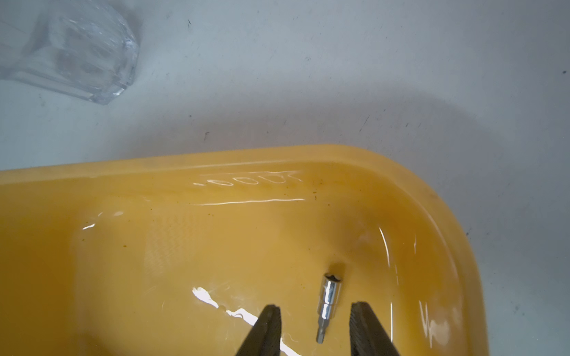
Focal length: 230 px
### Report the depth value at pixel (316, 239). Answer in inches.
5.7 inches or so.

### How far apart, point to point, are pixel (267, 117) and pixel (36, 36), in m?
It comes to 0.130 meters.

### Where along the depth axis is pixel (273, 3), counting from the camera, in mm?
153 millimeters or so.

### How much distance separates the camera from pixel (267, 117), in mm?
Roughly 150 millimeters from the viewpoint.

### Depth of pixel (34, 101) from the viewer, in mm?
Pixel (34, 101) sits about 180 millimeters away.

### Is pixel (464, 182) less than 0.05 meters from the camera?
No

